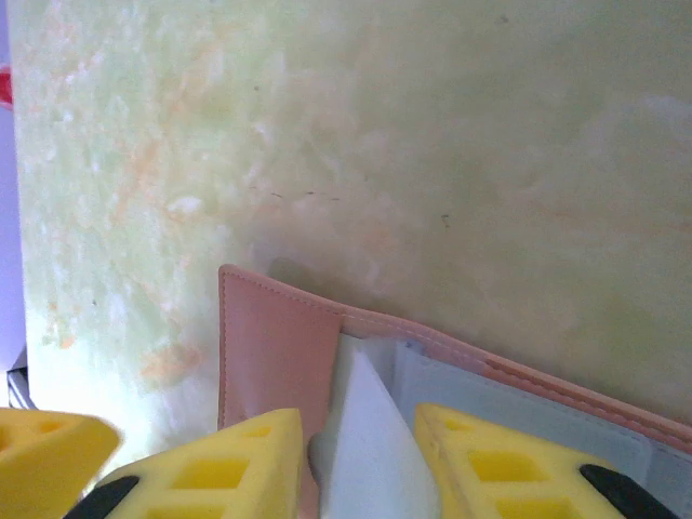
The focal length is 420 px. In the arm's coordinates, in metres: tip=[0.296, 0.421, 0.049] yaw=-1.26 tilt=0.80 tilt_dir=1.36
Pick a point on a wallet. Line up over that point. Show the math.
Wallet: at (357, 368)
Where the gripper would land: (423, 388)
Gap right in the picture ≈ -0.022 m
Gap up in the picture ≈ 0.002 m
Picture right, in the arm's axes = (cos(yaw), sin(yaw)) = (cos(-1.26), sin(-1.26)) = (0.306, -0.952)
Picture up, in the arm's axes = (-sin(yaw), cos(yaw)) = (0.952, 0.306)
Move = gap right × picture right + gap up × picture up = -0.022 × (0.306, -0.952) + 0.002 × (0.952, 0.306) = (-0.005, 0.022) m
New position = tip + move = (0.296, 0.421) + (-0.005, 0.022) = (0.291, 0.443) m
Distance to move = √((-0.005)² + 0.022²) = 0.023 m
Lined up before moving (within 0.02 m)? 0.023 ≥ 0.02, so no
